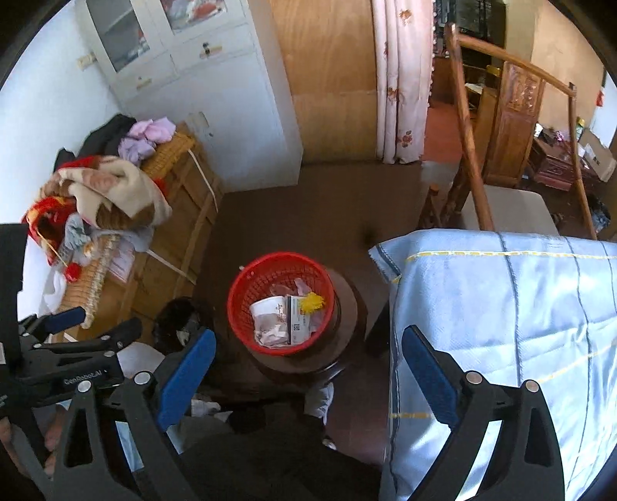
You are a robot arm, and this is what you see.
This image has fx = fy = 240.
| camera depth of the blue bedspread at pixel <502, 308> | 19.2 cm |
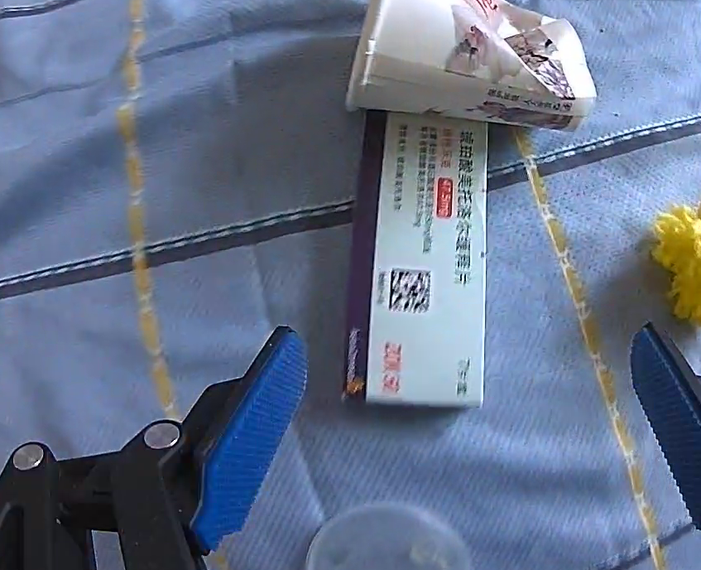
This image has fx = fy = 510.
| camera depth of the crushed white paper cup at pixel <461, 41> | 13.4 cm |
